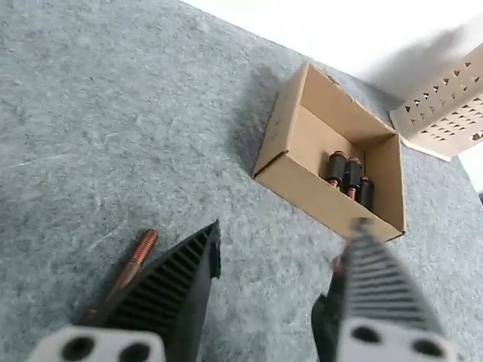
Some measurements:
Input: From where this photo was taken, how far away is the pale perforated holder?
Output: It's about 0.49 m away.
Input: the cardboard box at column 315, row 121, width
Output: 0.16 m
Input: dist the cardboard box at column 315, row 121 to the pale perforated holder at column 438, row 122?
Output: That's roughly 0.20 m.
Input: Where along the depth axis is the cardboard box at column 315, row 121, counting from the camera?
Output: Roughly 0.43 m from the viewpoint.
